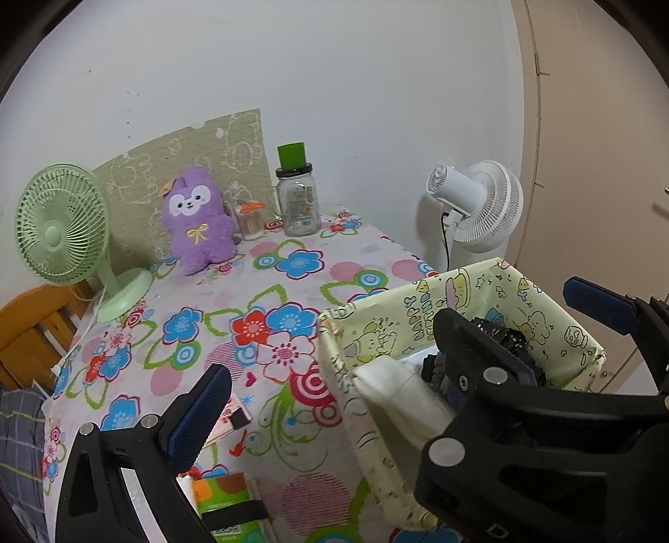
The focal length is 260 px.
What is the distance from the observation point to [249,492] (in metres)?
0.136

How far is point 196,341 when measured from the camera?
30.9 centimetres

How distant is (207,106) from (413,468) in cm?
67.7

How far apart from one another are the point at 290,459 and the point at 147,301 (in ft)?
1.322

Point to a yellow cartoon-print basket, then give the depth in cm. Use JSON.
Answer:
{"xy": [377, 318], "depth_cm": 20.1}

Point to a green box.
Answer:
(225, 504)

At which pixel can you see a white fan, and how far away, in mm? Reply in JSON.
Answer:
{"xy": [479, 204], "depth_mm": 624}

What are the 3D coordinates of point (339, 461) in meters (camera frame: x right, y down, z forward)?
(0.004, 0.157, 0.175)

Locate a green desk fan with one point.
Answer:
(60, 221)

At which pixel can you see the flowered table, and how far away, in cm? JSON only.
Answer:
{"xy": [233, 293], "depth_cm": 39.1}

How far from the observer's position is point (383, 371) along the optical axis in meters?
0.183

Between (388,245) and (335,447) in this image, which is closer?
(335,447)

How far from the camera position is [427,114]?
0.644 meters

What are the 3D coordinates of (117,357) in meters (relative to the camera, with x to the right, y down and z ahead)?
(-0.340, 0.126, 0.284)

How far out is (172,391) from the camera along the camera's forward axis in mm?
239

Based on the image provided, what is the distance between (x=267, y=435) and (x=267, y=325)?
0.148m

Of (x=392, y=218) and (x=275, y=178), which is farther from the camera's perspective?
(x=392, y=218)

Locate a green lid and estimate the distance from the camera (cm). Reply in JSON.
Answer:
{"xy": [292, 157], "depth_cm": 44.9}

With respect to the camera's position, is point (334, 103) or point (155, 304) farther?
point (334, 103)

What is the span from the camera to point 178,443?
61 mm

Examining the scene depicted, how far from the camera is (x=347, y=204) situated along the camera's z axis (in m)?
0.698

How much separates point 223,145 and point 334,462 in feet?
1.963

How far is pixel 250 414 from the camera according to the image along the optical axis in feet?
0.715
